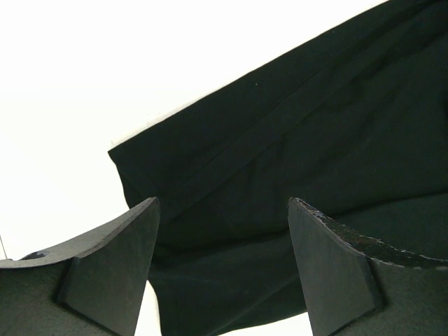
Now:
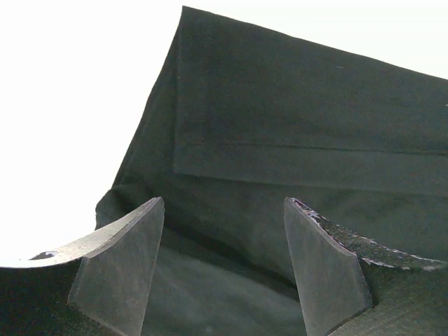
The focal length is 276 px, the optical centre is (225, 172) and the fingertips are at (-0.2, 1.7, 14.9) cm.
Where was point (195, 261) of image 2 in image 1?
[201, 258]
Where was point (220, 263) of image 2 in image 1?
[218, 250]
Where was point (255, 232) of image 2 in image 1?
[226, 221]
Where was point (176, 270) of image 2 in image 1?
[197, 270]
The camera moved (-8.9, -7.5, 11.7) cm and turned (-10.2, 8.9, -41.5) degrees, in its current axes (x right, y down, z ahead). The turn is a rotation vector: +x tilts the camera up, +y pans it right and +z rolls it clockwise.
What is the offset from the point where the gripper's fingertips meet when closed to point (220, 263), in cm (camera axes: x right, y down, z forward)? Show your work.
In image 1: (218, 250)
Lens distortion: small
With the camera's turn undone = (218, 250) rotated by (10.2, -8.9, 41.5) degrees = (146, 166)
Parallax in y = 166 − 263 = -97 px
Pixels from centre = 166 − 172 = -6 px
Depth = (focal length × move down − pixels from centre × move ahead) / parallax = (276 × (-7.5) − (-6) × 11.7) / (-97) = (-2070 − (-70.2)) / (-97) = -1999.8 / (-97) = 20.6 cm
Right of the camera = (x − centre x) × depth / focal length = (220 − 225) × 20.6 / 276 = -0.4 cm
Down from the camera = (y − centre y) × depth / focal length = (263 − 172) × 20.6 / 276 = 6.8 cm
From the fingertips = (right, down, depth) − fingertips = (-0.4, 6.8, 20.6) − (-0.2, 1.7, 14.9) = (-0.2, 5.1, 5.7) cm
Between the fingers? no
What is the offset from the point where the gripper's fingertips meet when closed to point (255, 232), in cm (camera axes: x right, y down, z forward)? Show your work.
In image 1: (226, 221)
Lens distortion: small
With the camera's turn undone = (226, 221) rotated by (10.2, -8.9, 41.5) degrees = (171, 149)
Parallax in x = 171 − 255 = -84 px
Pixels from centre = 171 − 225 = -54 px
Depth = (focal length × move right − pixels from centre × move ahead) / parallax = (276 × (-8.9) − (-54) × 11.7) / (-84) = (-2456.4 − (-631.8)) / (-84) = -1824.6 / (-84) = 21.7 cm
Right of the camera = (x − centre x) × depth / focal length = (255 − 225) × 21.7 / 276 = 2.4 cm
Down from the camera = (y − centre y) × depth / focal length = (232 − 172) × 21.7 / 276 = 4.7 cm
From the fingertips = (right, down, depth) − fingertips = (2.4, 4.7, 21.7) − (-0.2, 1.7, 14.9) = (2.6, 3.0, 6.8) cm
Between the fingers? no
